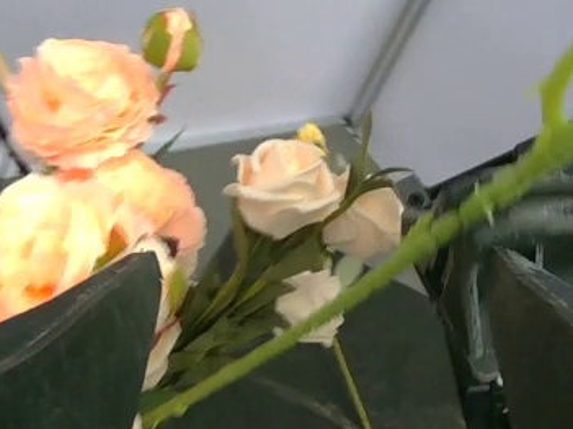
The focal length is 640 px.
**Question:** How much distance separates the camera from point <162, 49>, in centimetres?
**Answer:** 27.4 centimetres or so.

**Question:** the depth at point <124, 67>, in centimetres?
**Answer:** Its depth is about 28.8 centimetres.

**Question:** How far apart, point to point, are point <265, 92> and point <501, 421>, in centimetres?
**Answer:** Approximately 77.6 centimetres.

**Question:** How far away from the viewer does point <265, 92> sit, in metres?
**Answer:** About 1.017 metres from the camera.

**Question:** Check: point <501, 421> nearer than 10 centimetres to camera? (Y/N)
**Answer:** N

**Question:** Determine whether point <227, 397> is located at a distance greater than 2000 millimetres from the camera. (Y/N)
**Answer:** N

